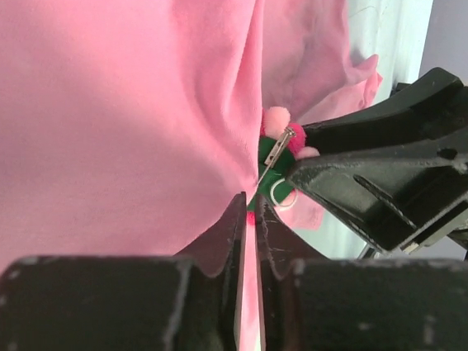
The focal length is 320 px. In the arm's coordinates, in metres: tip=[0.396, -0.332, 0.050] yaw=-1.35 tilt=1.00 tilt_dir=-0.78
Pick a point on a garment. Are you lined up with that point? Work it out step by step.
Garment: pixel (134, 85)
Spot straight below the gripper: (215, 187)
Error right in the image: about -0.034 m
Error up in the image: about 0.055 m
Image right, in the arm's axes = (cos(yaw), sin(yaw)) = (cos(-1.35), sin(-1.35)) = (0.219, -0.976)
Image up, in the arm's axes = (-sin(yaw), cos(yaw)) = (0.976, 0.219)
Move = error right * image right + error up * image up = -0.034 * (0.219, -0.976) + 0.055 * (0.976, 0.219) = (0.046, 0.045) m
Target = tip + move = (0.396, -0.332) + (0.046, 0.045) = (0.442, -0.287) m
Distance to move = sqrt(0.046^2 + 0.045^2) = 0.064 m
Lined up (within 0.02 m)? 0.064 >= 0.02, so no
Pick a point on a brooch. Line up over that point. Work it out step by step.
Brooch: pixel (276, 139)
Spot straight below the gripper: (215, 187)
Error right in the image: about 0.024 m
Error up in the image: about 0.022 m
Image right, in the arm's axes = (cos(yaw), sin(yaw)) = (cos(-1.35), sin(-1.35)) = (0.219, -0.976)
Image up, in the arm's axes = (-sin(yaw), cos(yaw)) = (0.976, 0.219)
Move = error right * image right + error up * image up = 0.024 * (0.219, -0.976) + 0.022 * (0.976, 0.219) = (0.027, -0.019) m
Target = tip + move = (0.396, -0.332) + (0.027, -0.019) = (0.423, -0.351) m
Distance to move = sqrt(0.027^2 + (-0.019)^2) = 0.033 m
Already lined up (within 0.02 m)? 0.033 >= 0.02, so no
